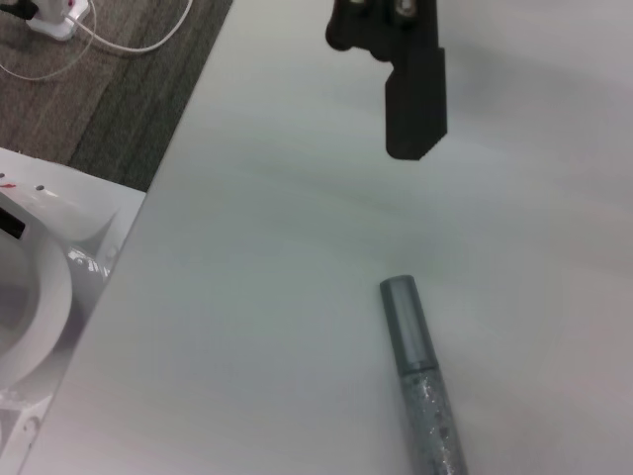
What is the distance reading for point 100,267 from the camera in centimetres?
81.0

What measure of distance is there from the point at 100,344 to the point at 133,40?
1267 millimetres

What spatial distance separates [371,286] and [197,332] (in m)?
0.064

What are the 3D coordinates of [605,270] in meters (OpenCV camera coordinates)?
(0.101, 0.011, 0.216)

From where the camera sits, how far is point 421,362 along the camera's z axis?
197mm

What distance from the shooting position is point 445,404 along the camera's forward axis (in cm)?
19.5

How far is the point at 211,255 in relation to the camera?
0.219 meters

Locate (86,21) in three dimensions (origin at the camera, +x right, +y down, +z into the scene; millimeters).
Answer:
(-527, -485, 1348)

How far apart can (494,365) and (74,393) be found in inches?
5.62

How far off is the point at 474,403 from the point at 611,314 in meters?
0.058

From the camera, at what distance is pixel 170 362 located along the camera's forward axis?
0.680 ft

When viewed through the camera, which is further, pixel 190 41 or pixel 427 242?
pixel 190 41

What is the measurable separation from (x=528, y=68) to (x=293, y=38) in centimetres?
9.6

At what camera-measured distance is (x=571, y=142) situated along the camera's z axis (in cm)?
23.1

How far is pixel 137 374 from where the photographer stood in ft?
0.676

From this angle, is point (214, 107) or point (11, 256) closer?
point (214, 107)

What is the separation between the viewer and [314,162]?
23.0cm

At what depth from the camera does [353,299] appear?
21.3cm

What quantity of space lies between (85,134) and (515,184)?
3.919 ft

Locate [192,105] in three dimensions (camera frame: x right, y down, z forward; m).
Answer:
(-0.052, -0.053, 0.239)

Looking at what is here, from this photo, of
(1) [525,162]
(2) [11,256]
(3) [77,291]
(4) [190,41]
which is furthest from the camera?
(4) [190,41]

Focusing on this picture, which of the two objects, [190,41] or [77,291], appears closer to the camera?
[77,291]

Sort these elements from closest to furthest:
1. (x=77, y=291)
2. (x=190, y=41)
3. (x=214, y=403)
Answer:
(x=214, y=403)
(x=77, y=291)
(x=190, y=41)
